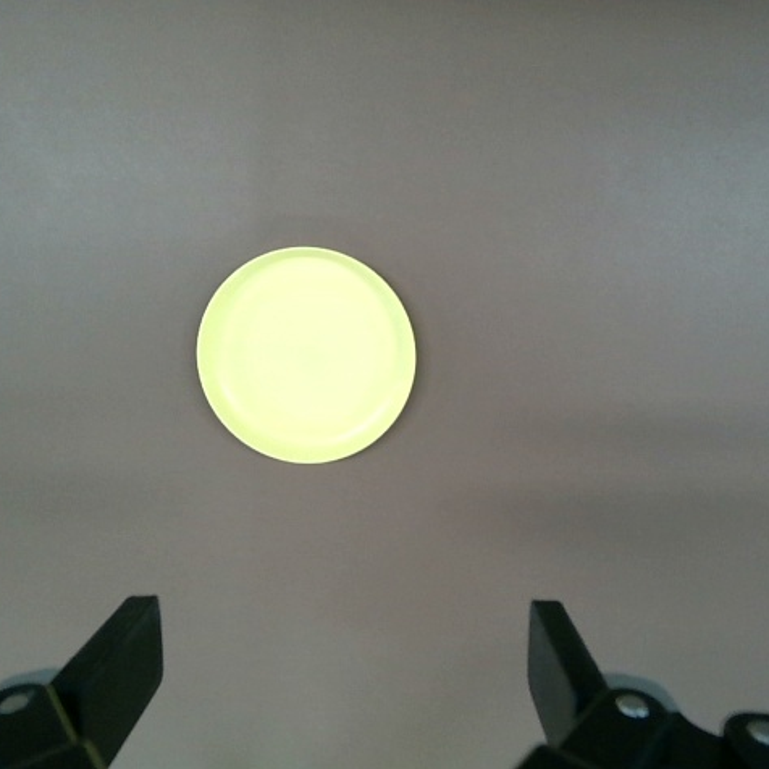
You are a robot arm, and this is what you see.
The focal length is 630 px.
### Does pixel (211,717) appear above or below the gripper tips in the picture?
Below

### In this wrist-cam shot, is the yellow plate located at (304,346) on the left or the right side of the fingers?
Left

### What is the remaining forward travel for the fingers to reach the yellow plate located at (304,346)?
386 millimetres

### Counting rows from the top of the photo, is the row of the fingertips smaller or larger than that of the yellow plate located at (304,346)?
Larger

